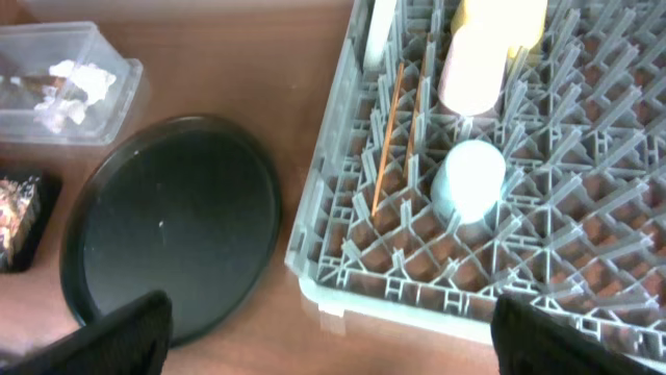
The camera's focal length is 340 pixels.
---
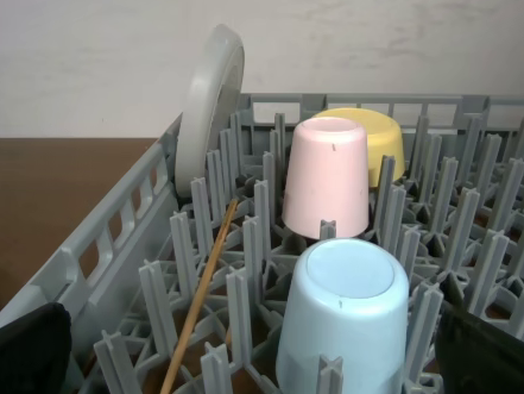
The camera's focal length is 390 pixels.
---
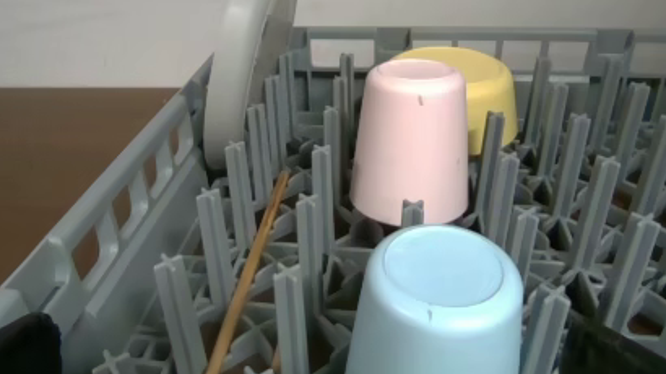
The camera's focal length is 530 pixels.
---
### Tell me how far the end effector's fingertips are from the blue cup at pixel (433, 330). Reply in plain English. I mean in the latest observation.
Distance from the claw tips to the blue cup at pixel (433, 330) is estimated at 3.8 inches.

